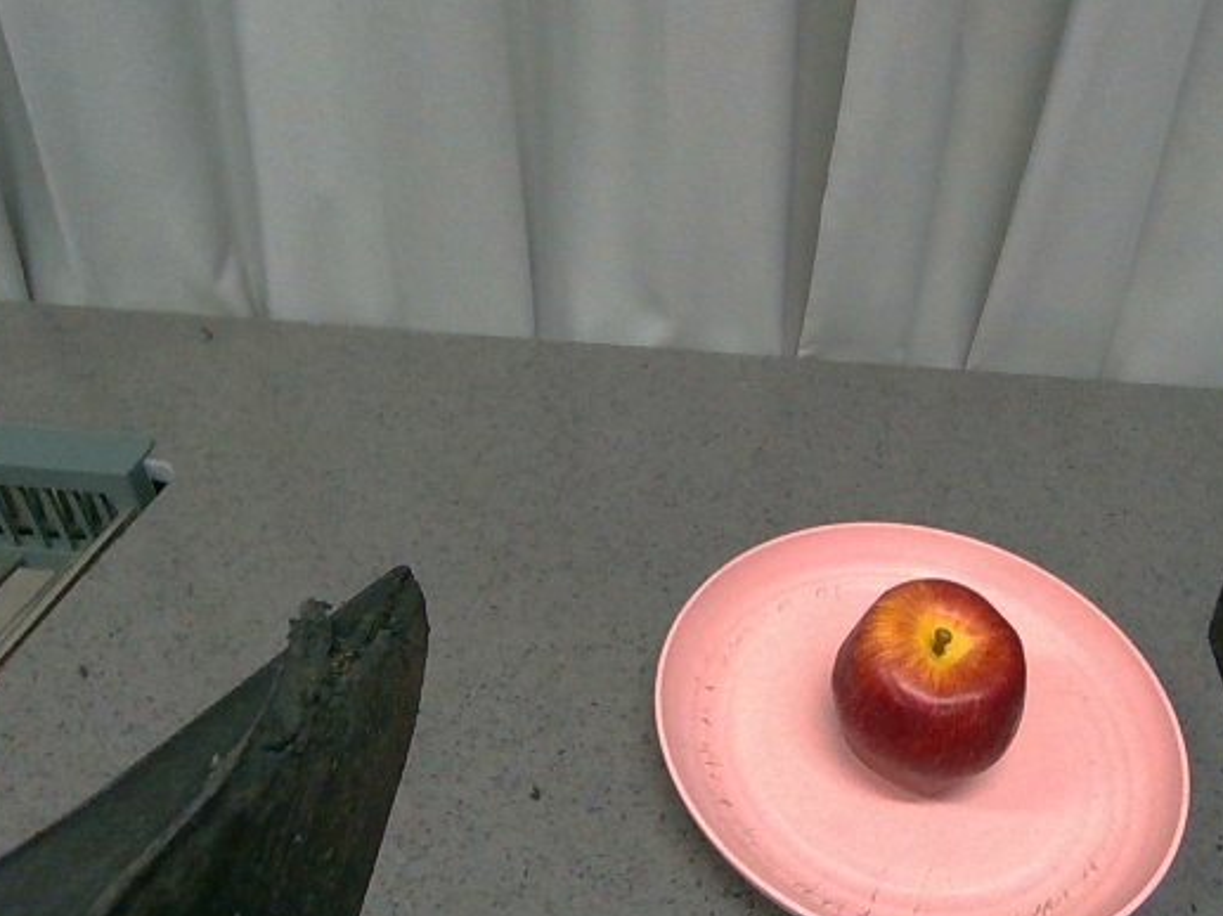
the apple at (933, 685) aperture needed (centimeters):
7.5
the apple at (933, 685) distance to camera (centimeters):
36.7
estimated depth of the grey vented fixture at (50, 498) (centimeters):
58.4
